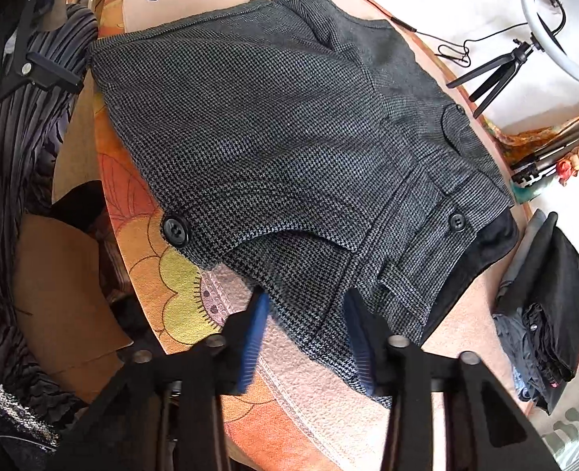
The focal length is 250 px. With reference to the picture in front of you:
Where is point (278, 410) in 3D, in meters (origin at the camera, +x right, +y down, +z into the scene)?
(-0.008, 0.111, 0.130)

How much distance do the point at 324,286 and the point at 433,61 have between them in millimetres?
552

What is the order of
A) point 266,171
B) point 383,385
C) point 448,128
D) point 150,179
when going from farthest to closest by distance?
point 448,128 > point 266,171 > point 150,179 > point 383,385

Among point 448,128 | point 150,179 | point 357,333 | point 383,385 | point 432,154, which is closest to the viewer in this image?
point 383,385

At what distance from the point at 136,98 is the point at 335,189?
0.538ft

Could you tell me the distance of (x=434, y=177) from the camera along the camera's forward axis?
0.199 metres

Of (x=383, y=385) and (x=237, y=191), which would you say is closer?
(x=383, y=385)

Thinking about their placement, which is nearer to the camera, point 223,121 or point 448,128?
point 223,121

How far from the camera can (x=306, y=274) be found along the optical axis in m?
0.131

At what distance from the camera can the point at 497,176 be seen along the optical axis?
24.4 cm

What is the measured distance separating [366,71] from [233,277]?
0.707 feet

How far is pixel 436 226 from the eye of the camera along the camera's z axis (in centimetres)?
18.8

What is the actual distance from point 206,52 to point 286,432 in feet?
0.949

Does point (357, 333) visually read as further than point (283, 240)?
No

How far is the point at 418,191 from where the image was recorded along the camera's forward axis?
0.627 ft

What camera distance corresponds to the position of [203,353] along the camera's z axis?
0.071m

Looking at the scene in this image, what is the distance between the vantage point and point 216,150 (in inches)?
5.53

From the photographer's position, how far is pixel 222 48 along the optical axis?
0.159 meters

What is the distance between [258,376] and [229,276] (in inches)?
2.51

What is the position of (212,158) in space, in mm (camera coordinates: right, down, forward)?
(-46, -45, 137)

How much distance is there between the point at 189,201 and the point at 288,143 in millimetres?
81

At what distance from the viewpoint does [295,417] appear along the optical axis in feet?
0.428

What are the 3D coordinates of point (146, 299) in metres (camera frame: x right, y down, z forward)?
(-0.084, 0.037, 0.125)
